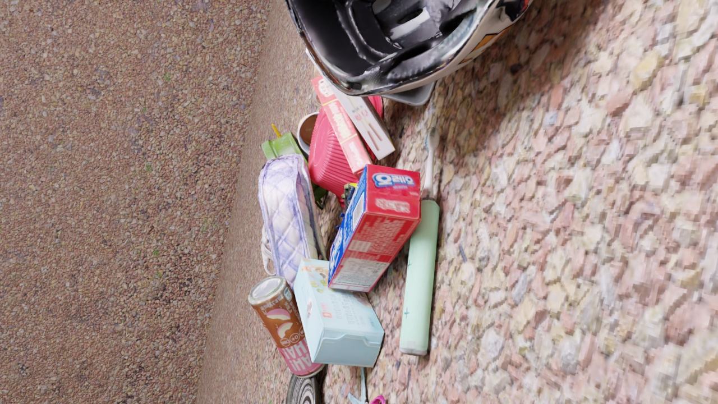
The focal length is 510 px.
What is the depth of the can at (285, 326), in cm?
72.3
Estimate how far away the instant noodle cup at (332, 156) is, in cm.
77.7
